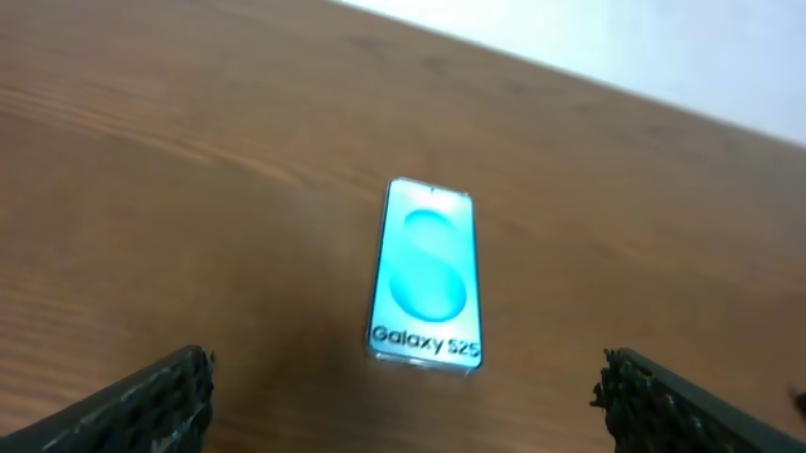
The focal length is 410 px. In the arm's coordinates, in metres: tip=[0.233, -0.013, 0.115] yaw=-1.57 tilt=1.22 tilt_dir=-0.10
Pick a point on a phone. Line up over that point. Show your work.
Phone: at (428, 273)
Where the gripper would land: below the picture
Gap right in the picture: about 0.048 m
Gap up in the picture: about 0.120 m
Picture right, in the arm's axes = (cos(yaw), sin(yaw)) = (cos(-1.57), sin(-1.57)) = (0.001, -1.000)
Picture up, in the arm's axes = (-sin(yaw), cos(yaw)) = (1.000, 0.001)
Move = gap right * picture right + gap up * picture up = 0.048 * (0.001, -1.000) + 0.120 * (1.000, 0.001) = (0.120, -0.048) m
New position = tip + move = (0.233, -0.013) + (0.120, -0.048) = (0.353, -0.061) m
Length of the move = sqrt(0.120^2 + (-0.048)^2) = 0.129 m
Lined up before the move (within 0.02 m)? 0.129 >= 0.02, so no
